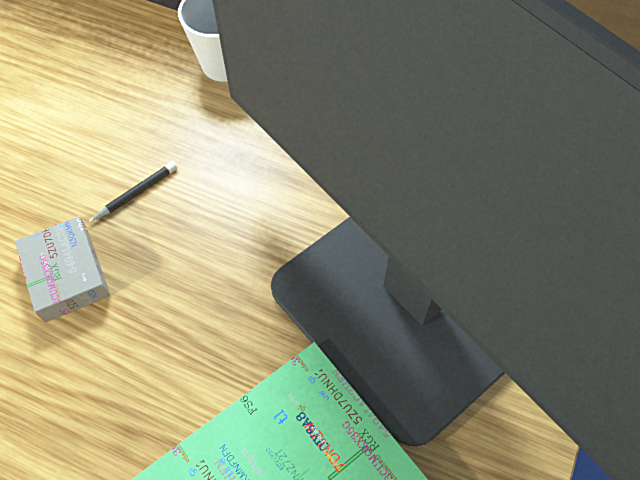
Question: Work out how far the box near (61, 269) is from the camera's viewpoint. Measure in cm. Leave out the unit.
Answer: 63.7

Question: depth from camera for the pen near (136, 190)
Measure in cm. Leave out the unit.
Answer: 70.3

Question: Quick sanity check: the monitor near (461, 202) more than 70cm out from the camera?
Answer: No

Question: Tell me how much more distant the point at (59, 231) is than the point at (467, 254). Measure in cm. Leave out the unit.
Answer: 20.9

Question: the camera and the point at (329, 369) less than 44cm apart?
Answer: No

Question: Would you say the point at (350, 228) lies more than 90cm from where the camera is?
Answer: No

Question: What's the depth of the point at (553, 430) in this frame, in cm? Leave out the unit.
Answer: 58.8

